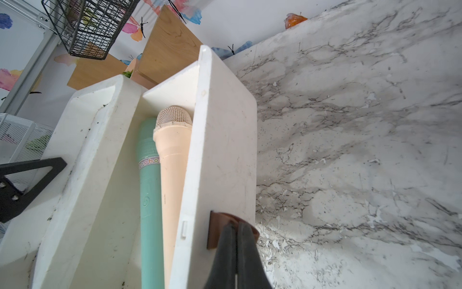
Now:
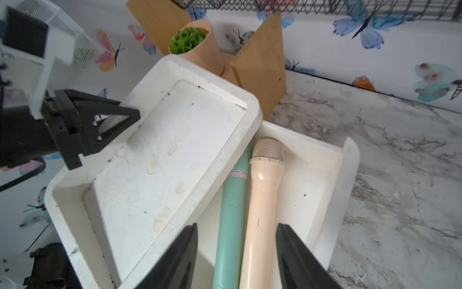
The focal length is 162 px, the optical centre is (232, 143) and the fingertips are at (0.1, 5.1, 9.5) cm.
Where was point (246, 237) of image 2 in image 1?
[162, 223]
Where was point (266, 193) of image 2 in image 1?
[166, 163]
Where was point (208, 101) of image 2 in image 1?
[107, 110]
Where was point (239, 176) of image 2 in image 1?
[149, 163]
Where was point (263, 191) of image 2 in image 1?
[164, 163]
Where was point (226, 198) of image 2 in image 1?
[140, 193]
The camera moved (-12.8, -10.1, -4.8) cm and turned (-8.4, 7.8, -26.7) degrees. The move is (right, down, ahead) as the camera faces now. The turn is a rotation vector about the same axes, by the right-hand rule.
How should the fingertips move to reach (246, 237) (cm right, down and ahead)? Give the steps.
In image 1: (162, 223)
Lens distortion: small
Without the rotation = (162, 223) rotated by (8.4, -7.8, 26.7) degrees = (114, 156)
Parallax in x = 114 − 246 = -132 px
Pixels from centre = 114 − 232 = -118 px
Depth = (focal length × move right − pixels from centre × move ahead) ÷ parallax = (162 × (-12.8) − (-118) × (-4.8)) ÷ (-132) = (-2073.6 − 566.4) ÷ (-132) = -2640 ÷ (-132) = 20.0 cm
Right of the camera ≈ 1.7 cm
Down from the camera ≈ 10.8 cm
From the fingertips = (right, down, depth) − fingertips = (1.7, 10.8, 20.0) − (0.1, 5.1, 9.5) = (1.6, 5.7, 10.5) cm
If I closed now, would that point be between the fingertips? no
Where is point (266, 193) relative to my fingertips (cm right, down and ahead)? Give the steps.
In image 1: (166, 163)
Lens distortion: small
Without the rotation = (166, 163) rotated by (8.4, -7.8, 26.7) degrees = (142, 101)
Parallax in x = 142 − 266 = -124 px
Pixels from centre = 142 − 232 = -90 px
Depth = (focal length × move right − pixels from centre × move ahead) ÷ parallax = (162 × (-12.8) − (-90) × (-4.8)) ÷ (-124) = (-2073.6 − 432) ÷ (-124) = -2505.6 ÷ (-124) = 20.2 cm
Right of the camera ≈ 4.2 cm
Down from the camera ≈ 5.9 cm
From the fingertips = (right, down, depth) − fingertips = (4.2, 5.9, 20.2) − (0.1, 5.1, 9.5) = (4.1, 0.8, 10.7) cm
If I closed now, would that point be between the fingertips? no
